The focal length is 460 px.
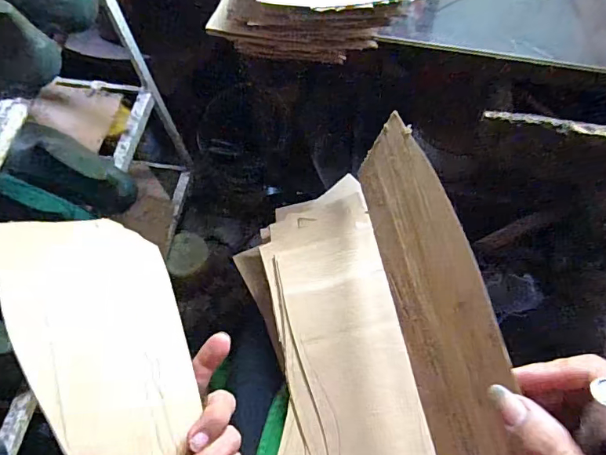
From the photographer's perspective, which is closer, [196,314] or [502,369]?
[502,369]

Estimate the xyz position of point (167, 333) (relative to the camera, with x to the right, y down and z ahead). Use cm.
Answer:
(-10.6, 8.4, 36.3)

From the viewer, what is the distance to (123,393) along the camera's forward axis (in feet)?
1.081

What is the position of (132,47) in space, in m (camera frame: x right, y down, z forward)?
(-0.253, -0.268, 0.712)

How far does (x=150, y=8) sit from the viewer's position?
3.150ft

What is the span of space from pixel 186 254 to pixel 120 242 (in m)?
0.557

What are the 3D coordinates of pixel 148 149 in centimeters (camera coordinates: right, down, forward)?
(-34.0, -17.1, 104.0)

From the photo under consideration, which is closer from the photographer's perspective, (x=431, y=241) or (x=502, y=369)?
(x=502, y=369)

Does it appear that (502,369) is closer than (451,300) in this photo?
Yes

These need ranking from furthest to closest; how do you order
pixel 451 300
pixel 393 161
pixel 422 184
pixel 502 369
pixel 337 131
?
1. pixel 337 131
2. pixel 393 161
3. pixel 422 184
4. pixel 451 300
5. pixel 502 369

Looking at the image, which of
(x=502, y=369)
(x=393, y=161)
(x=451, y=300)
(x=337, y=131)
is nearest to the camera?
(x=502, y=369)

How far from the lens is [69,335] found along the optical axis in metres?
0.339

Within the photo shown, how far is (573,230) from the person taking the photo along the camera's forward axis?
87.4 centimetres

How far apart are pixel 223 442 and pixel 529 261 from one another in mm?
834

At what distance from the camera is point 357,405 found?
0.387 m

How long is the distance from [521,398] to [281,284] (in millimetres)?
236

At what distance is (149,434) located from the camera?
1.060 ft

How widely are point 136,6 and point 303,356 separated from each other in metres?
0.854

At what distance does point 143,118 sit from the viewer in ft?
2.522

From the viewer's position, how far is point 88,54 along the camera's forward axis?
87.4cm

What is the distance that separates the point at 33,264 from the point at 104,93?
51.3cm

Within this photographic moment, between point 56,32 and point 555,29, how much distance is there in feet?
1.767

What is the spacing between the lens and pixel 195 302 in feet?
3.019
